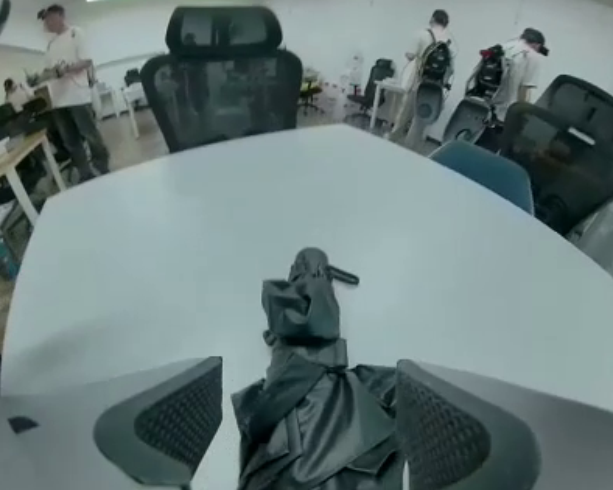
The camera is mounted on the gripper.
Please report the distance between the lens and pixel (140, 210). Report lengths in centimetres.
Around 39.7 centimeters

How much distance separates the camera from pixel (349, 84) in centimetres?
Around 356.3 centimeters

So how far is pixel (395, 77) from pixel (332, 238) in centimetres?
Around 411.8 centimeters

